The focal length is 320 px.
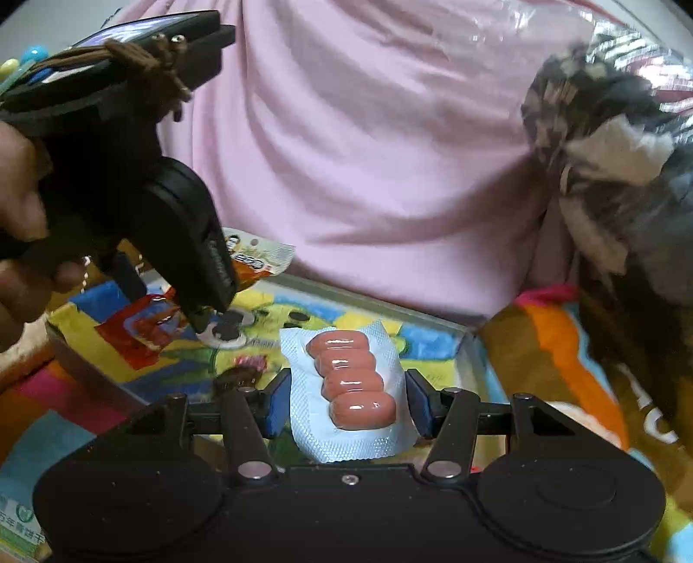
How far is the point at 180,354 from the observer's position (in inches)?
9.89

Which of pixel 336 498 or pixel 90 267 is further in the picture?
pixel 90 267

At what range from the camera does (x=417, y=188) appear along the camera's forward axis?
1.421 feet

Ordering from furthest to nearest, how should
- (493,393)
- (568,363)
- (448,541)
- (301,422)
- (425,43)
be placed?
1. (425,43)
2. (568,363)
3. (493,393)
4. (301,422)
5. (448,541)

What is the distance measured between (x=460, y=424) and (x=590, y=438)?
3.5cm

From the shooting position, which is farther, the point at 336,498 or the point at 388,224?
the point at 388,224

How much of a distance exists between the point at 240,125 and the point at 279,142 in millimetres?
76

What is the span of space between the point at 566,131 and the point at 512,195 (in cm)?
18.7

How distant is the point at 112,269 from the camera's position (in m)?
0.17

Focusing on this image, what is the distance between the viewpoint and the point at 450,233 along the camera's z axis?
452 mm

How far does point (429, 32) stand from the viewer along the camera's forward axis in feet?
1.35

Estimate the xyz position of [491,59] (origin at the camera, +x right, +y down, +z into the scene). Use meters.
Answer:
(0.234, -0.397, 0.392)

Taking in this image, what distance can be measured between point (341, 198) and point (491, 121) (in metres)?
0.28

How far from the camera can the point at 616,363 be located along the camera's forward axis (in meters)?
0.28

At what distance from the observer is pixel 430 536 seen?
4.0cm

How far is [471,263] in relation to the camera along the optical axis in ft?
1.45

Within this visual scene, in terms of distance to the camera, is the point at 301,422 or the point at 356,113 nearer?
the point at 301,422

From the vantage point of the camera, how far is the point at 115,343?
0.607 ft

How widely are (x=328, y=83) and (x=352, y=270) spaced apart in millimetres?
300

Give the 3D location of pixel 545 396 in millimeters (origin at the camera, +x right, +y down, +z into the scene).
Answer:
(159, 79, 220)

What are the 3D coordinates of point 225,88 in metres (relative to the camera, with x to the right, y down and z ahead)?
(-0.205, -0.346, 0.422)

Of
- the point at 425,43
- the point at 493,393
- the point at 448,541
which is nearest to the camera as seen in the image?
the point at 448,541
